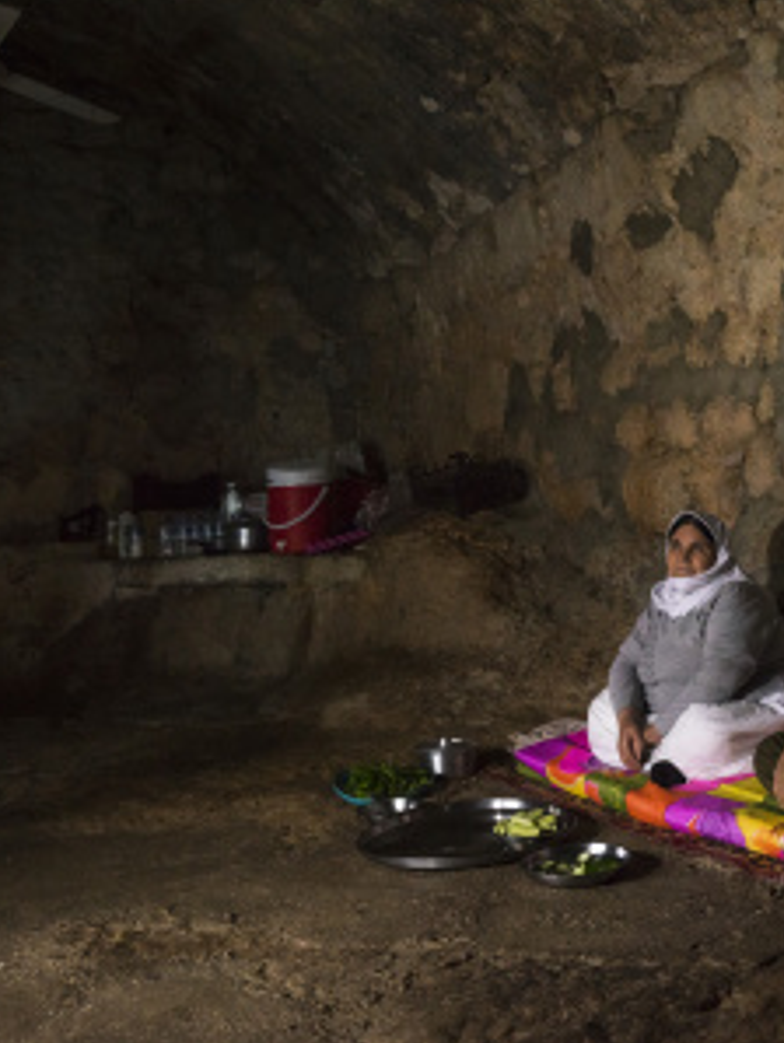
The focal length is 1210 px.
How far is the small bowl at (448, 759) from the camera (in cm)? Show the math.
Endpoints: (418, 753), (479, 753)
True span ≈ 21.0 cm
Span in pixels = 479 - 418 = 61 px
Distance from the camera = focal length × true span / span in pixels = 1210 × 21.0 / 61 = 416.6 cm
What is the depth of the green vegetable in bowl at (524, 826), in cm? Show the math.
Endpoints: (494, 830), (563, 816)
True span ≈ 19.7 cm
Span in pixels = √((563 - 494)² + (830 - 816)²) = 70 px
Distance from the camera = focal length × true span / span in pixels = 1210 × 19.7 / 70 = 340.5 cm
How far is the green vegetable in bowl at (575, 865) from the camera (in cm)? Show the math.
Endpoints: (536, 870), (624, 864)
True span ≈ 22.2 cm
Span in pixels = √((624 - 536)² + (870 - 864)²) = 88 px
Distance from the camera = focal length × true span / span in pixels = 1210 × 22.2 / 88 = 305.2 cm
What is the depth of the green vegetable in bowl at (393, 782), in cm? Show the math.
Endpoints: (340, 782), (432, 777)
True span ≈ 29.8 cm
Span in pixels = √((432 - 340)² + (782 - 777)²) = 92 px
Distance from the camera = focal length × true span / span in pixels = 1210 × 29.8 / 92 = 391.9 cm
